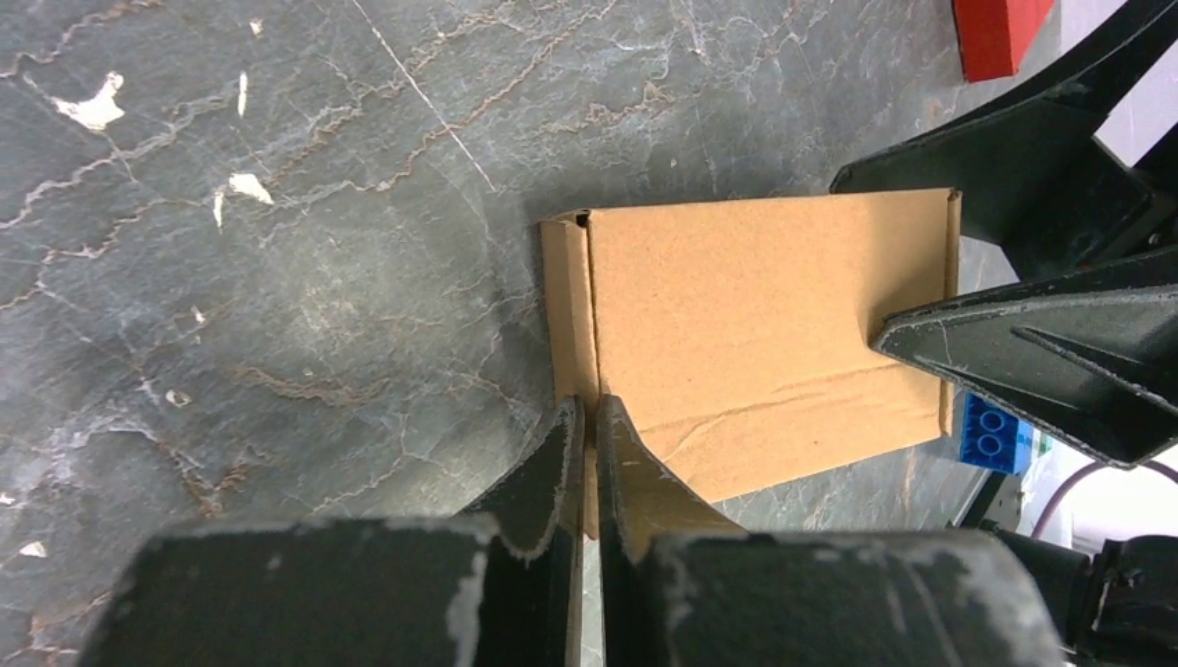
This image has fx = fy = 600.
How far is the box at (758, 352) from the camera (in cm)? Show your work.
Physical size ≈ 8.1 cm
Endpoints: (749, 200), (766, 487)
Size in pixels = √((766 − 749)² + (487 − 200)²) = 288 px
Depth = focal length × physical size ÷ size in pixels = 600 × 8.1 ÷ 288 = 16.9 cm
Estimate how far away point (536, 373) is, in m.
0.165
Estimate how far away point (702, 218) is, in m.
0.153
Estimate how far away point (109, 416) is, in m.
0.105
